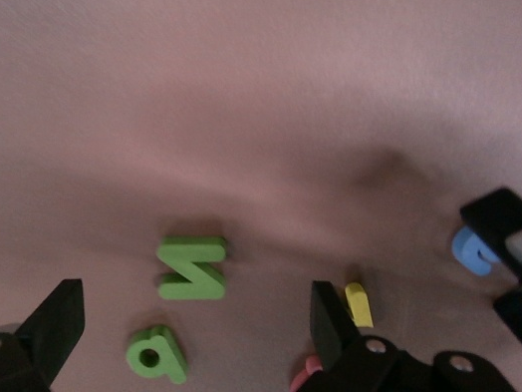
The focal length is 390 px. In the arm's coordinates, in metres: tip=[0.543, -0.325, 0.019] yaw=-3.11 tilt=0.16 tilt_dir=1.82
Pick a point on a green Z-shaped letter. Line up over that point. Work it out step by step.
Green Z-shaped letter: at (196, 281)
Spot straight below the gripper: (198, 277)
Offset right in the picture ~ -0.001 m
Offset up in the picture ~ -0.002 m
Picture right, in the arm's axes = (cos(yaw), sin(yaw)) = (cos(-3.11), sin(-3.11)) = (-1.000, -0.032)
Picture up, in the arm's axes = (-sin(yaw), cos(yaw)) = (0.032, -1.000)
Move = offset right * picture right + offset up * picture up = -0.001 * (-1.000, -0.032) + (-0.002) * (0.032, -1.000) = (0.001, 0.002) m
New position = tip + move = (0.543, -0.325) + (0.001, 0.002) = (0.544, -0.323) m
Length of the move = sqrt(0.001**2 + 0.002**2) = 0.002 m
Lined up already (within 0.02 m)? 0.002 < 0.02, so yes
